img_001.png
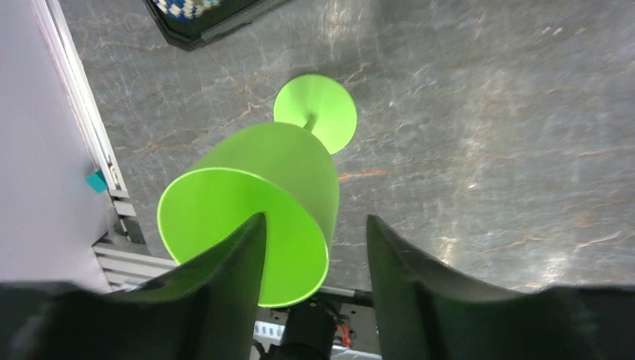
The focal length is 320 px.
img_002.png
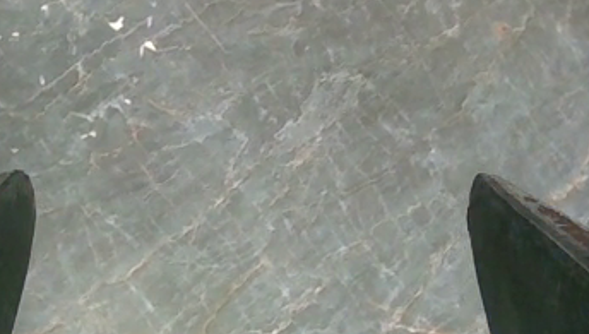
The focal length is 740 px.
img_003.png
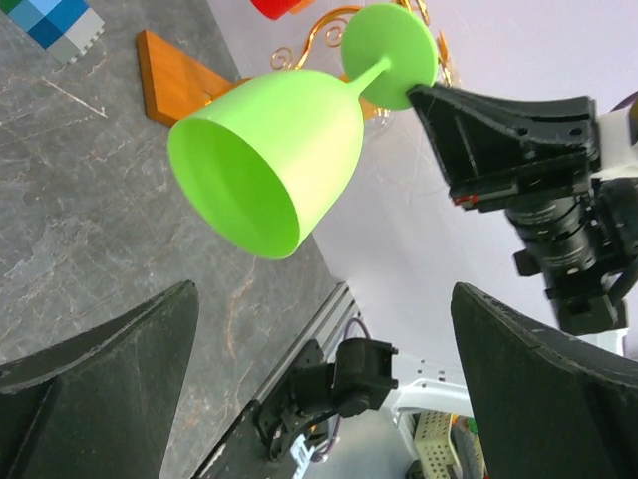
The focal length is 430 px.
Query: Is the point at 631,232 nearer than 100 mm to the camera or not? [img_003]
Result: No.
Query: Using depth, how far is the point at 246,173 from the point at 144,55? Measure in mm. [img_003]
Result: 408
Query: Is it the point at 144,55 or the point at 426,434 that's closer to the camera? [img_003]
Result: point at 144,55
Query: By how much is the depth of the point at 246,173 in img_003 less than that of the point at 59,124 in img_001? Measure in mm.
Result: 136
